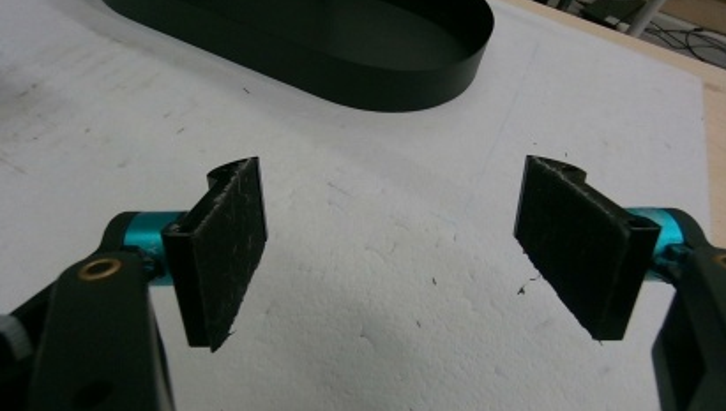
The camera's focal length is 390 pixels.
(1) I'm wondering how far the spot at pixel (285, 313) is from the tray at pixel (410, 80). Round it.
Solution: 0.14 meters
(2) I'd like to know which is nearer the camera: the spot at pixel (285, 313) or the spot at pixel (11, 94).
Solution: the spot at pixel (285, 313)
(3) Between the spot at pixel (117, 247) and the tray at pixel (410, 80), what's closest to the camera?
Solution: the spot at pixel (117, 247)
